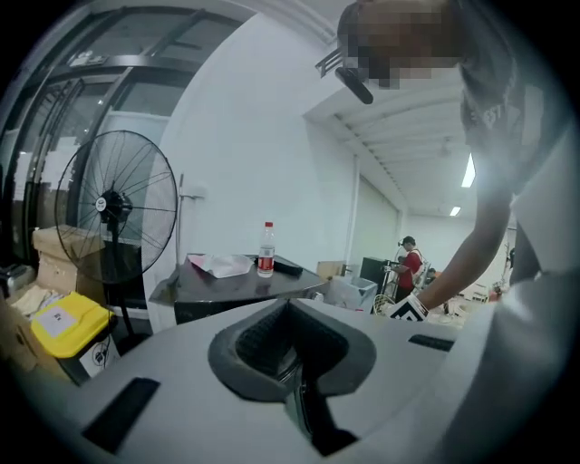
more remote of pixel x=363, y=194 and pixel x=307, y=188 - pixel x=363, y=194
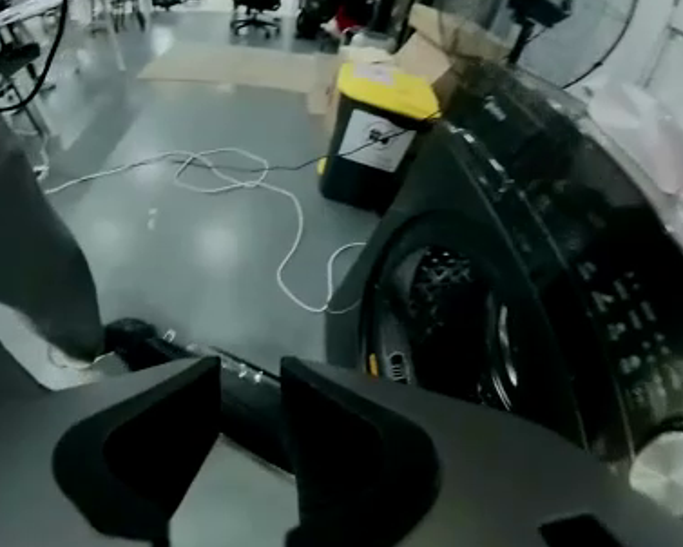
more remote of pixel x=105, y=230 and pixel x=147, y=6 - pixel x=147, y=6
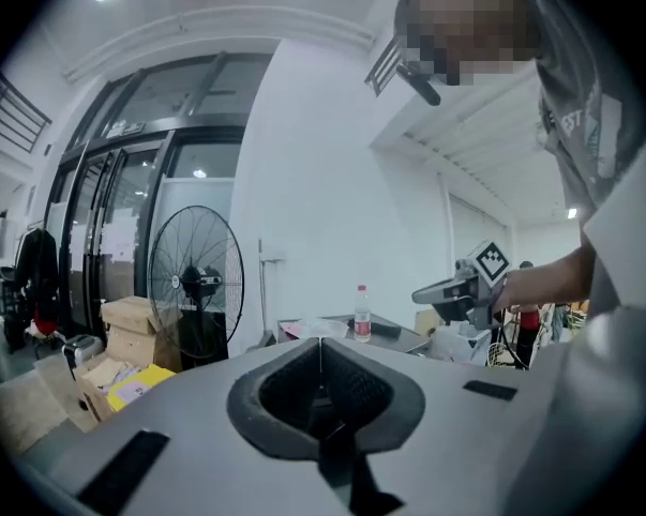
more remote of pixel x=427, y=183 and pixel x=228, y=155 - pixel x=427, y=183
